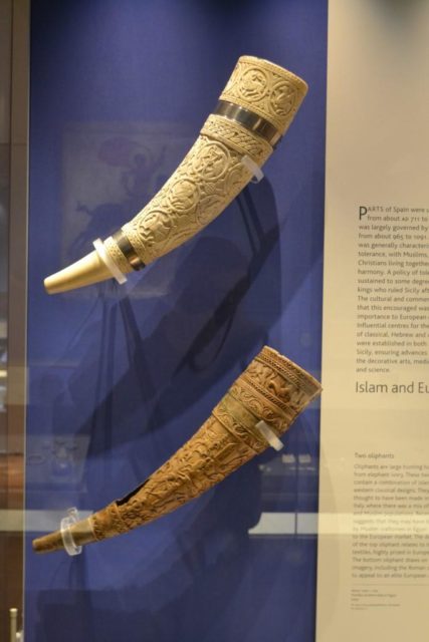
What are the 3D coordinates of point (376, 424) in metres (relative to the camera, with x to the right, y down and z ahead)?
(0.57, 0.37, 2.93)

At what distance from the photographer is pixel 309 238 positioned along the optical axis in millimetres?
2922

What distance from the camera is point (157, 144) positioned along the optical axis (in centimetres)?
290

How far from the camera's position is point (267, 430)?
259 centimetres

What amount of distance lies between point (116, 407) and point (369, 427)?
0.90 m

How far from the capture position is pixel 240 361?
2920mm

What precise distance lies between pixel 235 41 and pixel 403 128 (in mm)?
666

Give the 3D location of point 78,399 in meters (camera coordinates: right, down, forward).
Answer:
(-0.48, 0.28, 2.92)

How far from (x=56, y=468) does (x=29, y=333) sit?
0.49 metres

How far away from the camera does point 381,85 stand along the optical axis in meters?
2.91

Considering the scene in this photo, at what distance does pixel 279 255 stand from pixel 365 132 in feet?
1.72

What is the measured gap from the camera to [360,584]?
2.94 m

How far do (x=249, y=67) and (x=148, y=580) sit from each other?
1803 millimetres

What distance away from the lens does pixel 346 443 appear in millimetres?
2922

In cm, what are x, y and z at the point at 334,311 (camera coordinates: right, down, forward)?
(42, -3, 291)

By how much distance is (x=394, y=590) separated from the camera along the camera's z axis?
295cm

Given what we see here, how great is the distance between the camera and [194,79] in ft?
9.53

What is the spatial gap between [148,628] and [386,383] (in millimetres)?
1221
